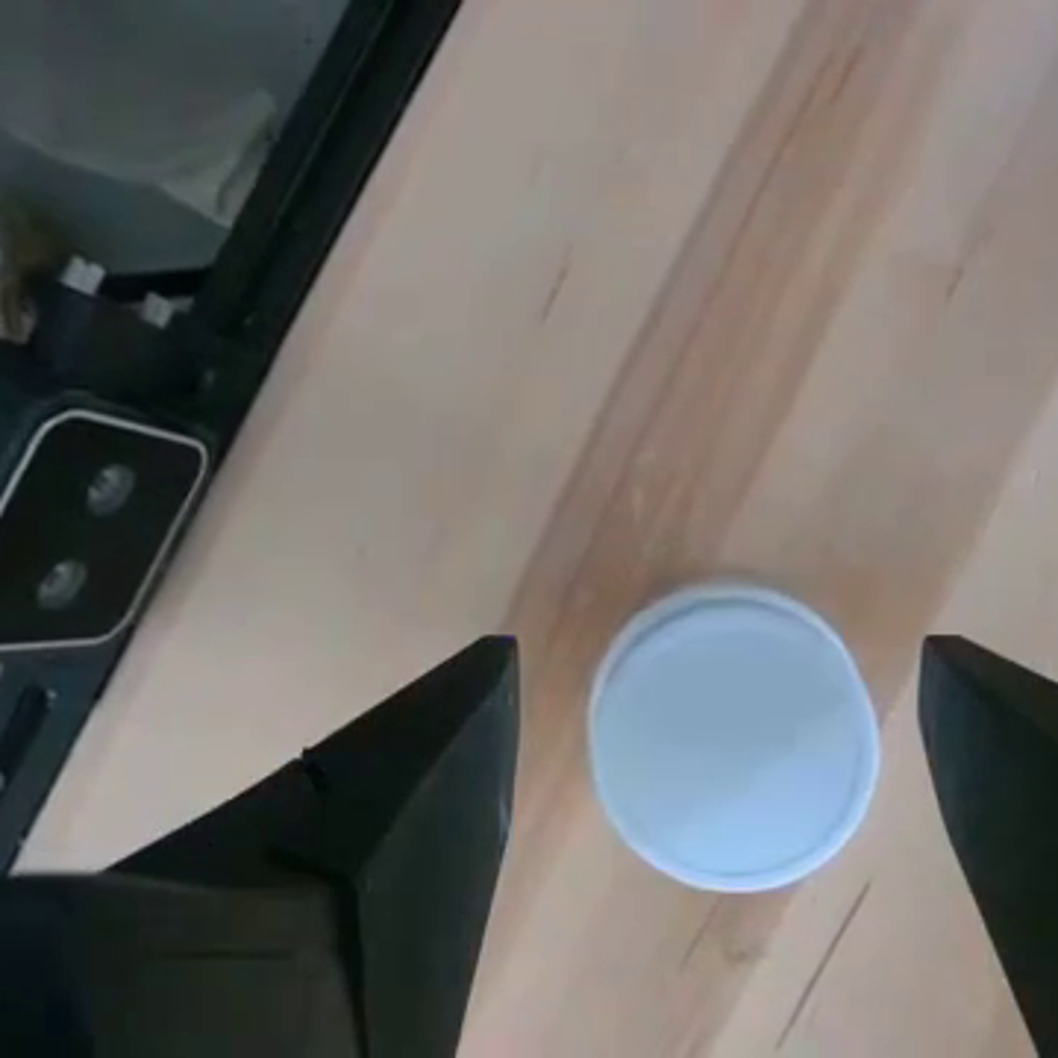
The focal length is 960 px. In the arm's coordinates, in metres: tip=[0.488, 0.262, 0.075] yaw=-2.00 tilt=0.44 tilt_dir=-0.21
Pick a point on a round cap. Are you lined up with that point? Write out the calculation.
Round cap: pixel (730, 700)
Where the gripper would land: (740, 685)
Offset right in the picture: about -0.001 m
Offset up in the picture: about -0.002 m
Picture right, in the arm's axes = (cos(yaw), sin(yaw)) = (cos(-2.00), sin(-2.00)) = (-0.416, -0.909)
Picture up, in the arm's axes = (-sin(yaw), cos(yaw)) = (0.909, -0.416)
Move = offset right * picture right + offset up * picture up = -0.001 * (-0.416, -0.909) + (-0.002) * (0.909, -0.416) = (-0.001, 0.002) m
Target = tip + move = (0.488, 0.262) + (-0.001, 0.002) = (0.487, 0.264) m
Length of the move = sqrt((-0.001)^2 + 0.002^2) = 0.002 m
Lined up (within 0.02 m)? 0.002 < 0.02, so yes
